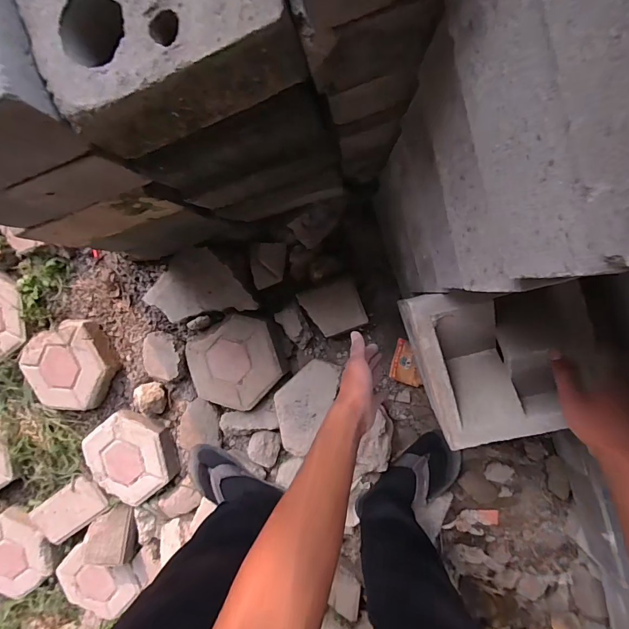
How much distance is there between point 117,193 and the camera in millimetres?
448

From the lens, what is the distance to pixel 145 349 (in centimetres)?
81.3

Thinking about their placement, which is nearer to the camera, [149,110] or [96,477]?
[149,110]

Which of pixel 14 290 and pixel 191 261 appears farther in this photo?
pixel 14 290

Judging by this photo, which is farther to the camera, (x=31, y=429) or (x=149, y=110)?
(x=31, y=429)

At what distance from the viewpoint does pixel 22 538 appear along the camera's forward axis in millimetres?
931

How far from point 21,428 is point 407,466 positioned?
904 mm

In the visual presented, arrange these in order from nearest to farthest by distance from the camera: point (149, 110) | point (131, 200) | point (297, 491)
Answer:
point (149, 110)
point (297, 491)
point (131, 200)

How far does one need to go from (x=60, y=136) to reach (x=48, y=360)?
0.696m

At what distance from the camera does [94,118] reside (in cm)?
30.4

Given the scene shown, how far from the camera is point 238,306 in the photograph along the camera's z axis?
0.771 meters

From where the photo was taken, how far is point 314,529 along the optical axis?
1.066 ft

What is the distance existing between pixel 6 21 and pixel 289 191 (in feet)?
1.205

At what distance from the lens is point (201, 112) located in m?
0.340

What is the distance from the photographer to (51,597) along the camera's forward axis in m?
0.939

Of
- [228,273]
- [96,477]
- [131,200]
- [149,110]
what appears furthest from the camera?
[96,477]

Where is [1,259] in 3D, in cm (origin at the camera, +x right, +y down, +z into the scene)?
(-73.5, -12.9, 88.0)

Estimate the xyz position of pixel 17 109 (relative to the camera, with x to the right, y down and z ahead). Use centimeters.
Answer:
(-22.6, -15.6, 28.5)

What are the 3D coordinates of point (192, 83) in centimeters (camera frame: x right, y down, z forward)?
(-9.6, -18.3, 29.7)

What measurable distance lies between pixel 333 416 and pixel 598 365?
1.048 feet

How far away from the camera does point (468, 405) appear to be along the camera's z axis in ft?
1.637

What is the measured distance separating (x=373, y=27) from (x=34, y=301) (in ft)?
2.972

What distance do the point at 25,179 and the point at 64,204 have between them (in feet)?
0.242
